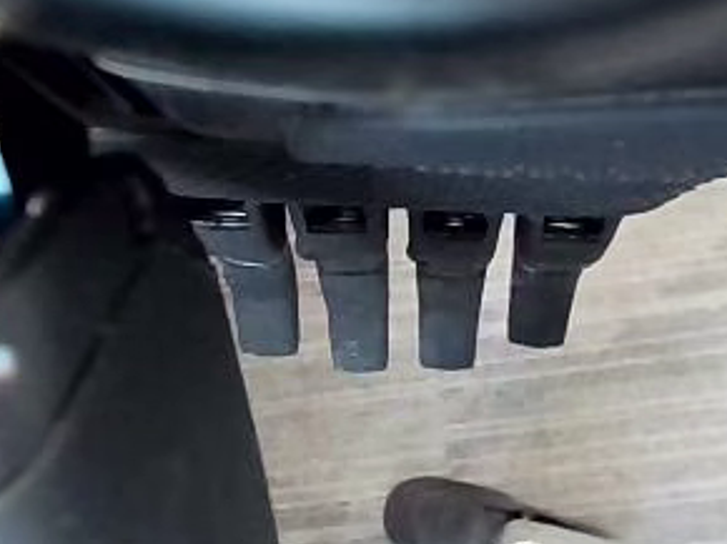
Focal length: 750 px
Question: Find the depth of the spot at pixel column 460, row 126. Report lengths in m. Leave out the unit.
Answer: 0.067

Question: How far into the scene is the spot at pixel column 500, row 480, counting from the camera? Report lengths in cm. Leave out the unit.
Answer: 62.4

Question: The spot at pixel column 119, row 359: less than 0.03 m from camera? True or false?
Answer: False

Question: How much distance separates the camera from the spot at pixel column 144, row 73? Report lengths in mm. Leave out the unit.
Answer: 62

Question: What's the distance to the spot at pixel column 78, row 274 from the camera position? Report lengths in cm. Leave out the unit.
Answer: 5.9

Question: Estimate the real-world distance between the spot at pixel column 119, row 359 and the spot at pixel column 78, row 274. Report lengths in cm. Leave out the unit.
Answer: 0.7

